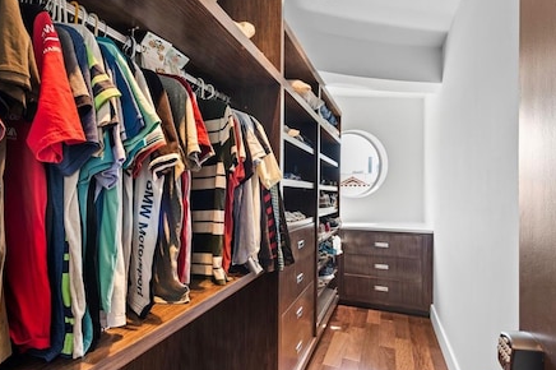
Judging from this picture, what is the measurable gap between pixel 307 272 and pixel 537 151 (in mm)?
1776

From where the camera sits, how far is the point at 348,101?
4202 millimetres

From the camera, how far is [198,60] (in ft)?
4.22

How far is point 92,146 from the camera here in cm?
56

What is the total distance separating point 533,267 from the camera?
0.55m

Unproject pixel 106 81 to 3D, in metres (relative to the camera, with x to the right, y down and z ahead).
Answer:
(-0.34, -0.20, 0.62)

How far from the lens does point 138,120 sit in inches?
26.9

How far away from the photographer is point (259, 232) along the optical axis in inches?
51.4

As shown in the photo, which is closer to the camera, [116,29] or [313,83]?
[116,29]

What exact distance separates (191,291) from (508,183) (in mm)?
1206

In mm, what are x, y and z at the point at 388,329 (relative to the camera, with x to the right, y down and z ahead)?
(927, 1247, 2952)

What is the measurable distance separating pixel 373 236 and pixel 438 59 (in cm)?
167

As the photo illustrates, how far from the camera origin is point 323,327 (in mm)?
2752

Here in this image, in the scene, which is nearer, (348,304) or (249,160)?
(249,160)

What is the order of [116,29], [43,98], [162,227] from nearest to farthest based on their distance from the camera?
[43,98] → [162,227] → [116,29]

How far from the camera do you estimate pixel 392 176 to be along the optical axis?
4.09m

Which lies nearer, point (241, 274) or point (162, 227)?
point (162, 227)

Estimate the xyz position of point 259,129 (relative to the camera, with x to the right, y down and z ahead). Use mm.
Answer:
(-86, -233, 1393)

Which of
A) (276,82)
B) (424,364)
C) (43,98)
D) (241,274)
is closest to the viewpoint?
(43,98)

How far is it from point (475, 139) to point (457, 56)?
737mm

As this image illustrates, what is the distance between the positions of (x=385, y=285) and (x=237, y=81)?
8.74ft

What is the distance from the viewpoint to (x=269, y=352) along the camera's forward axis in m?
1.54

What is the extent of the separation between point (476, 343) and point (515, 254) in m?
0.72
